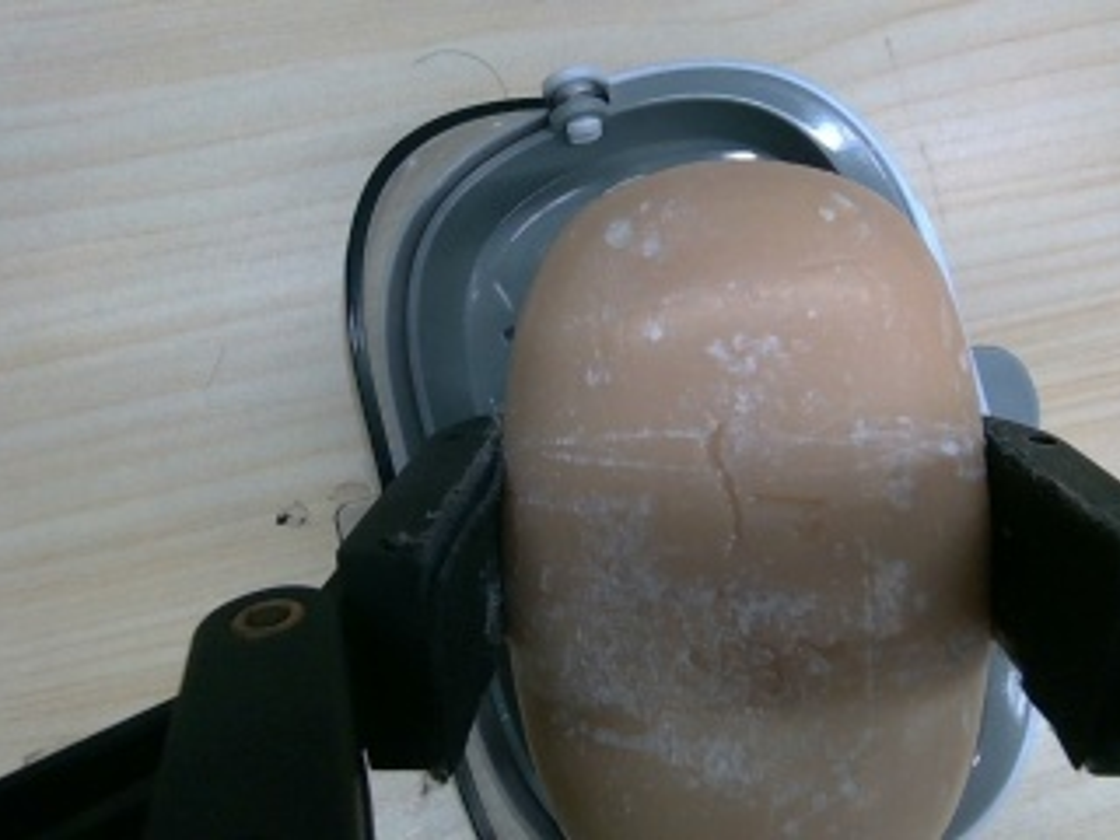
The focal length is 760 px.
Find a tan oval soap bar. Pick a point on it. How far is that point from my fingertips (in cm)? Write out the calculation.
Where the fingertips would meet: at (741, 463), depth ~ 11.2 cm
Tan oval soap bar: at (747, 467), depth ~ 7.9 cm
Forward = object depth - fingertip depth = 7.9 - 11.2 = -3.3 cm
Right of the fingertips ~ -0.2 cm
Down from the fingertips ~ -0.2 cm
Total distance = sqrt(forward**2 + right**2 + down**2) = sqrt((-3.3)**2 + (-0.2)**2 + (-0.2)**2) = 3.3 cm
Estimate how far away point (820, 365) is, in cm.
8.1
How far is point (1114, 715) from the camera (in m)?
0.071
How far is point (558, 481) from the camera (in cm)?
8.2
